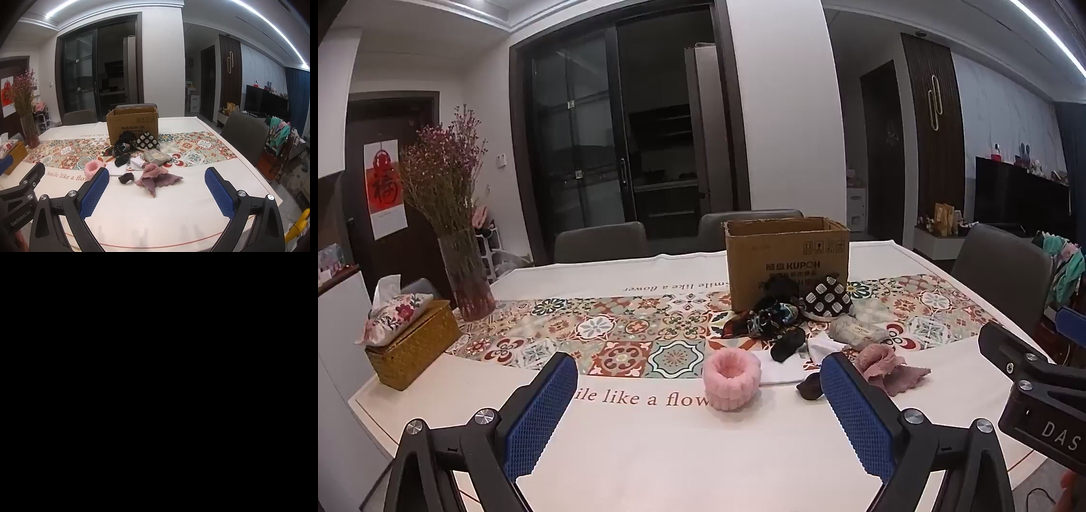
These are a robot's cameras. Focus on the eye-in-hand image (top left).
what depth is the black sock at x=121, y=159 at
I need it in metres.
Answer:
It's roughly 0.424 metres from the lens.
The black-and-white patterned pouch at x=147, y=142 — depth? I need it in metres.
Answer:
0.512 metres from the camera.
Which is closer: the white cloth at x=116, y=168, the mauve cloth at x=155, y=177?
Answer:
The mauve cloth.
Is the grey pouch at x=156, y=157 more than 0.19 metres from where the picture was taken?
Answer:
yes
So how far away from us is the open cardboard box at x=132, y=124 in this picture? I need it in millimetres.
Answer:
Looks like 516 millimetres.
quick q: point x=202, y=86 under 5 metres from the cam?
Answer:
yes
